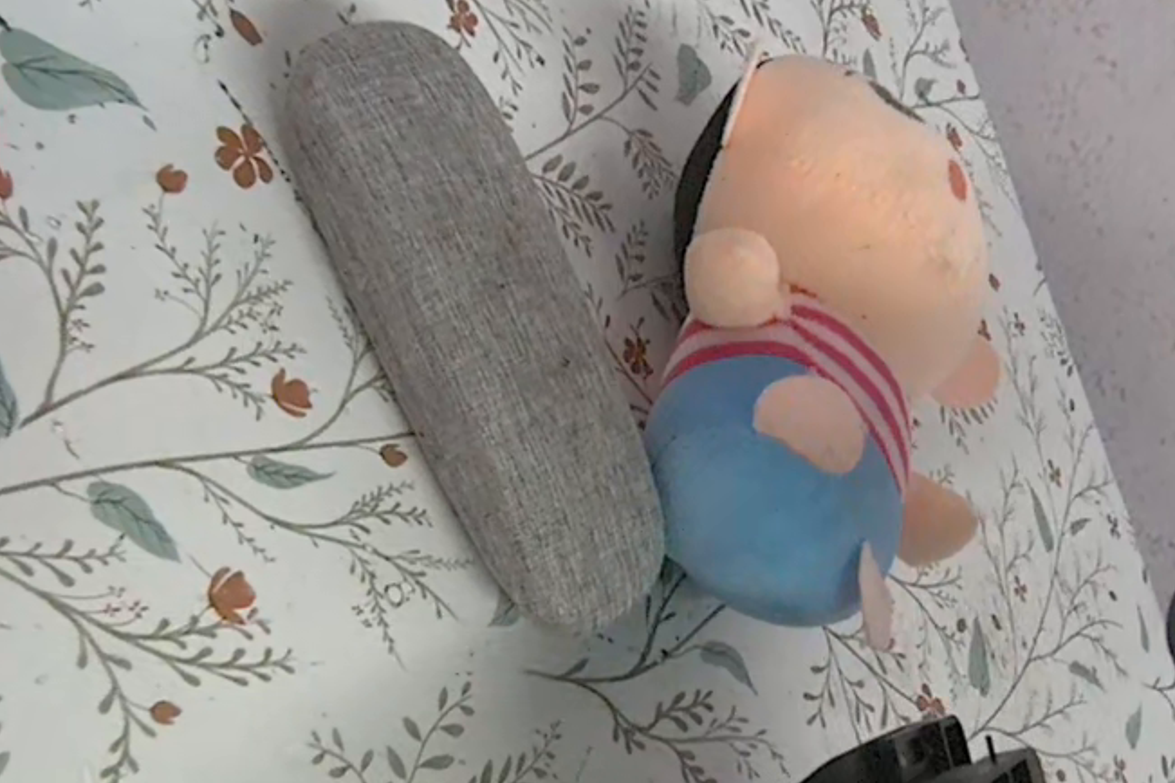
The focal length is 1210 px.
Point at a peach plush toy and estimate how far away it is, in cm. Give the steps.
Pixel: (831, 208)
Edges: (793, 622), (865, 84)
Size in pixels = √((865 − 793)² + (622 − 84)²) = 543 px
Physical size ≈ 15.5 cm
Depth = focal length × physical size ÷ size in pixels = 1210 × 15.5 ÷ 543 = 34.5 cm
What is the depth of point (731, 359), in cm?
34.7
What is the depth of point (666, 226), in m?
0.409
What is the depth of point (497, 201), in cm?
30.6
